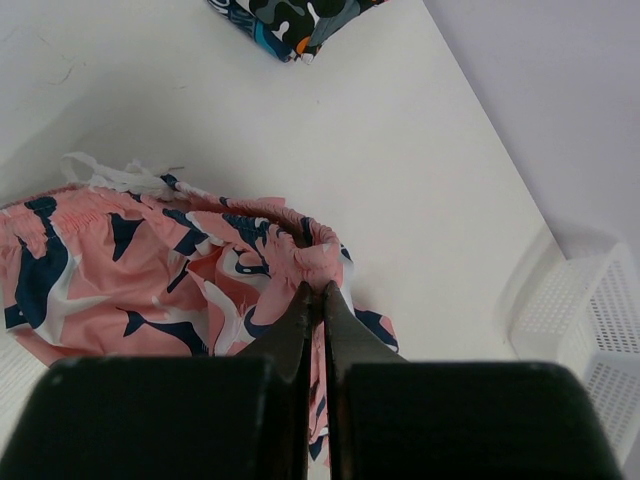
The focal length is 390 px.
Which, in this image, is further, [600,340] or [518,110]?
[600,340]

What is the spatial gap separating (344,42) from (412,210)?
218 millimetres

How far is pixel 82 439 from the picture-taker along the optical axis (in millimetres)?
32

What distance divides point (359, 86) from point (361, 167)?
94 mm

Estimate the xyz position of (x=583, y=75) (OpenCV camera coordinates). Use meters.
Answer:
(0.315, -0.201, 0.469)

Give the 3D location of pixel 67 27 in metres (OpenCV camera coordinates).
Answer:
(-0.197, -0.167, 0.305)

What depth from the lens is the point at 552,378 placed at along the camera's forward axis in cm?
3.5

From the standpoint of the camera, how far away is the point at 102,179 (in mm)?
306

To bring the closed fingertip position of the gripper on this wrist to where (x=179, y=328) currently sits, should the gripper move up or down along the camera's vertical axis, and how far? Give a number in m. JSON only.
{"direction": "down", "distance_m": 0.056}

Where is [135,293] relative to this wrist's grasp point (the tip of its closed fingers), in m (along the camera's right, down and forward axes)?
(-0.147, 0.023, 0.166)

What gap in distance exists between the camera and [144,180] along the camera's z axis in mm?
321

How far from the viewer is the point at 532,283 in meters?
0.681

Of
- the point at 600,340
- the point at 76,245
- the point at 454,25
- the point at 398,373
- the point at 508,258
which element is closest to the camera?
the point at 398,373

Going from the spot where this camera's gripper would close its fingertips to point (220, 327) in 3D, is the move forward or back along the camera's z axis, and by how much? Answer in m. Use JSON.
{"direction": "forward", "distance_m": 0.174}

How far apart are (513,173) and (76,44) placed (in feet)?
1.971

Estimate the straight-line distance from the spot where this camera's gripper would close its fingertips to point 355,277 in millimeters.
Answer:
323

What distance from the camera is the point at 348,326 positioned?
0.330 feet

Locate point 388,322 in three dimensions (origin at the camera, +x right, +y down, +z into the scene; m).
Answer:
(0.076, 0.090, 0.448)

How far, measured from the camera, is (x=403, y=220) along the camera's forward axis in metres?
0.507

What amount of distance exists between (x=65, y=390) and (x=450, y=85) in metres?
0.595

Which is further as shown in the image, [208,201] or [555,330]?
[555,330]

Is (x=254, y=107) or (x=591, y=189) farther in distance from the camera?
(x=591, y=189)

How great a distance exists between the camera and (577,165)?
0.574 m

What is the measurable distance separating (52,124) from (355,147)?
294 mm

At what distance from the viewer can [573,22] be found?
43.3 cm

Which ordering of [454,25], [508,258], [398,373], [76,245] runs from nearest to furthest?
[398,373]
[76,245]
[454,25]
[508,258]

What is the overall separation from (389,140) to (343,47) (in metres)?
0.119
